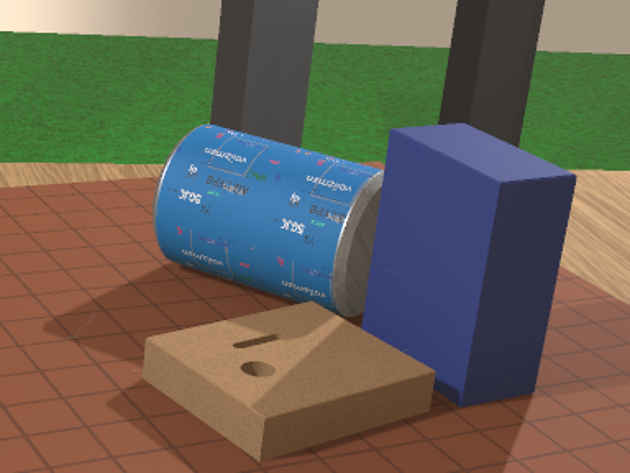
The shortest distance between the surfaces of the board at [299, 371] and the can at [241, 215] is 1.1 centimeters.
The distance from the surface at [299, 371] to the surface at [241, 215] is 11.8 centimeters.
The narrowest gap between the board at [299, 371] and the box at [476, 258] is 1.5 centimeters.
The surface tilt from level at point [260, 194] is 55 deg.
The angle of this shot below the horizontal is 20 deg.
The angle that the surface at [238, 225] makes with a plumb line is 8 deg.
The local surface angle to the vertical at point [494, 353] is 0 deg.
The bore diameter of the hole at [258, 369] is 1.5 centimeters.
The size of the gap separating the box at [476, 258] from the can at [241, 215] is 0.9 centimeters.
